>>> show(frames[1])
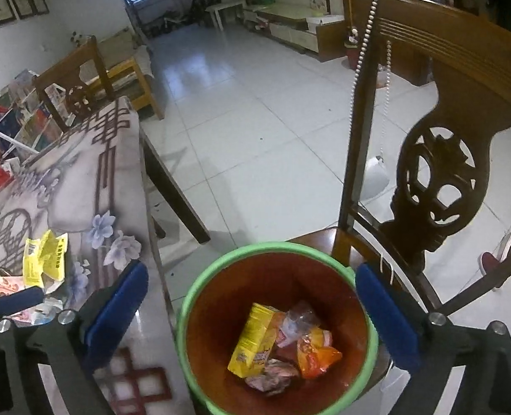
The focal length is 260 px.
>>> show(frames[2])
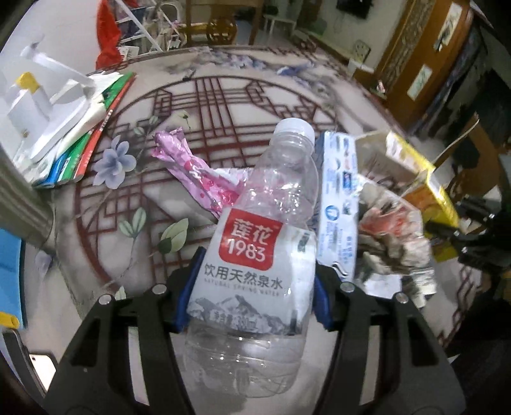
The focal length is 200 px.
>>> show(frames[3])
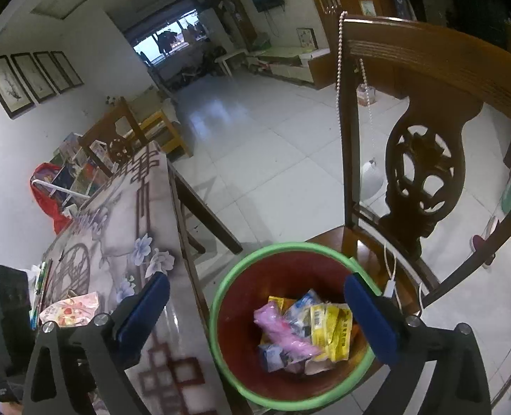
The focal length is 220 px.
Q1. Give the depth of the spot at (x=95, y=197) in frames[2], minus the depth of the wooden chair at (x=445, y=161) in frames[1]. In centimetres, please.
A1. -10.9 centimeters

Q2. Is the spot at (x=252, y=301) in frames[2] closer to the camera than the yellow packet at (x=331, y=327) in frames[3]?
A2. yes

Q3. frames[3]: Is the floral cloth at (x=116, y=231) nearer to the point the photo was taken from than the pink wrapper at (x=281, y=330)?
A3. no

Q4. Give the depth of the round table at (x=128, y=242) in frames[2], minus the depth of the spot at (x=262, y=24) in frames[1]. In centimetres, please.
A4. -248.2 centimeters

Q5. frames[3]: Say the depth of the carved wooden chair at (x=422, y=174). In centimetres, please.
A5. 28.3 centimeters

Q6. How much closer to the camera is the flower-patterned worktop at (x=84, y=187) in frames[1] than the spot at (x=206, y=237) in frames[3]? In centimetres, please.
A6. 94.8 centimeters

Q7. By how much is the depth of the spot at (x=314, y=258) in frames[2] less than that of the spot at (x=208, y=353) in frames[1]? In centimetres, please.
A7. 24.6 centimeters

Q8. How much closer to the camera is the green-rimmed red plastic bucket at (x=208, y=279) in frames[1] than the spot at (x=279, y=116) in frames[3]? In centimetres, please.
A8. 163.3 centimeters

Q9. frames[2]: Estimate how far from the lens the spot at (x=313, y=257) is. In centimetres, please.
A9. 9.3 centimeters

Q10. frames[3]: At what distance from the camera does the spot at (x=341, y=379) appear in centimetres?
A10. 19.1 centimeters

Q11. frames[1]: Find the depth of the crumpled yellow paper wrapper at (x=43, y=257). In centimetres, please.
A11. 27.1 centimeters

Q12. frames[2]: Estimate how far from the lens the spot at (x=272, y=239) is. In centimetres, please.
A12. 8.9 centimeters

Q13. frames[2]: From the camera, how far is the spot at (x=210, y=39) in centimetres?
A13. 79.2 centimeters

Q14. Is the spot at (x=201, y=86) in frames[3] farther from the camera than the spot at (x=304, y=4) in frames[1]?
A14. yes

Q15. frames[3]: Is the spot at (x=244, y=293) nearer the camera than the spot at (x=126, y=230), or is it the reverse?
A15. the spot at (x=244, y=293)

